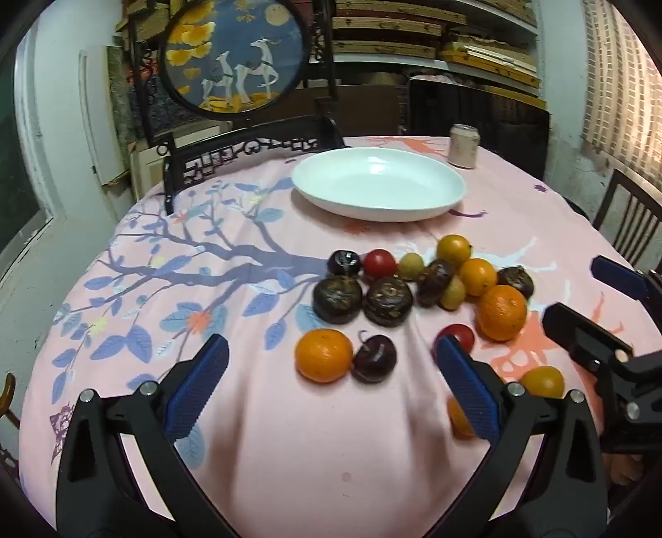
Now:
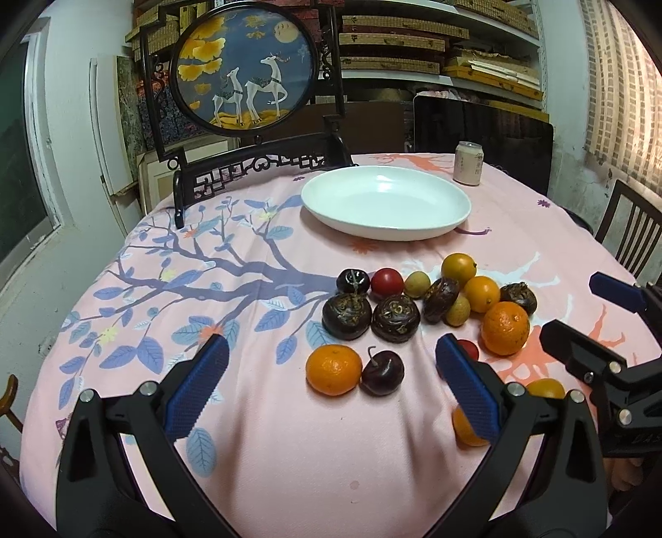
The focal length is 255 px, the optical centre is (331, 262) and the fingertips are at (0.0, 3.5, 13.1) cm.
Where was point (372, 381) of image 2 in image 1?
[364, 367]
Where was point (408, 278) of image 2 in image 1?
[401, 260]
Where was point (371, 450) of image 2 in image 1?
[363, 439]
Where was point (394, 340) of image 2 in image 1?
[387, 324]
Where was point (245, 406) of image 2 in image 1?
[233, 395]
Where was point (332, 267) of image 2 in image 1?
[323, 249]
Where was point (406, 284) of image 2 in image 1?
[399, 266]
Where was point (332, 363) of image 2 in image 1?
[321, 348]
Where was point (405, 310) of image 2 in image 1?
[398, 292]
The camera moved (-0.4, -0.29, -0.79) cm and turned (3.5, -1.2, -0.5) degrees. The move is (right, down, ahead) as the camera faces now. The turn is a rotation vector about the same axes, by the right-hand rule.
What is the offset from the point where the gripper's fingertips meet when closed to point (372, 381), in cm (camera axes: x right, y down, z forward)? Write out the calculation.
Same point in image 1: (364, 367)
Lens distortion: small
With the camera's turn undone = (364, 367) rotated by (-3.5, 1.2, 0.5) degrees = (369, 386)
Parallax in y = 386 - 381 = 5 px, too small to triangulate
Estimated depth ≈ 15.3 cm
Right of the camera ≈ 2.8 cm
Down from the camera ≈ 7.8 cm
Offset = (right, down, depth) - fingertips = (2.8, 7.8, 15.3) - (0.0, 3.5, 13.1) = (2.8, 4.3, 2.2) cm
Between the fingers? no
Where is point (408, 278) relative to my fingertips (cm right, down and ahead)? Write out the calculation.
Same point in image 1: (401, 260)
Lens distortion: small
With the camera's turn undone = (401, 260) rotated by (-3.5, 1.2, 0.5) degrees = (407, 276)
Parallax in y = 276 - 278 = -2 px, too small to triangulate
Estimated depth ≈ 23.3 cm
Right of the camera ≈ 7.3 cm
Down from the camera ≈ 1.5 cm
Offset = (right, down, depth) - fingertips = (7.3, 1.5, 23.3) - (0.0, 3.5, 13.1) = (7.3, -2.0, 10.2) cm
Between the fingers? no
